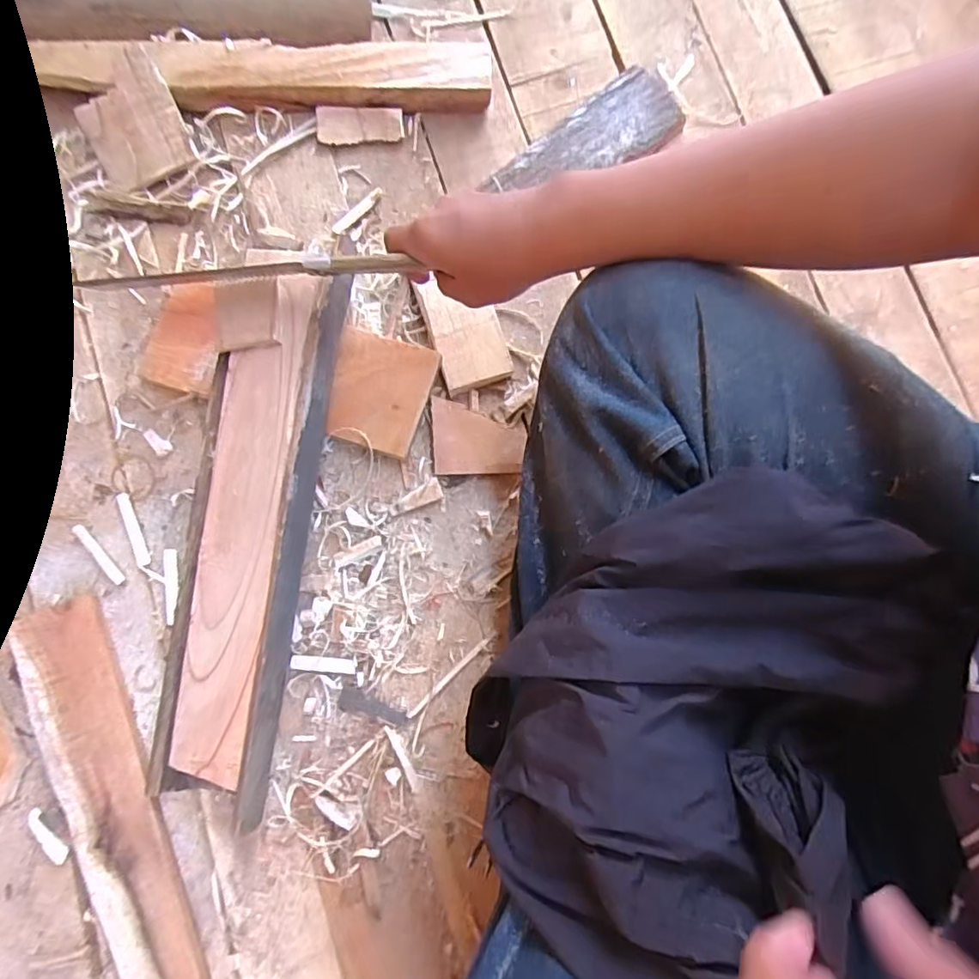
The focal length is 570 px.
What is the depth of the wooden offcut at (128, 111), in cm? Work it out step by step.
Endpoints: (127, 47), (187, 169)
True size ≈ 12.2 cm
Size in the image = √((187 − 127)² + (169 − 47)²) = 136 px
Distance = focal length × true size / size in the image = 570 × 12.2 / 136 = 51.1 cm
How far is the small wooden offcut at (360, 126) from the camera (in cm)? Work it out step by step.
Endpoints: (316, 126), (404, 126)
True size ≈ 8.2 cm
Size in the image = 404 − 316 = 88 px
Distance = focal length × true size / size in the image = 570 × 8.2 / 88 = 53.1 cm
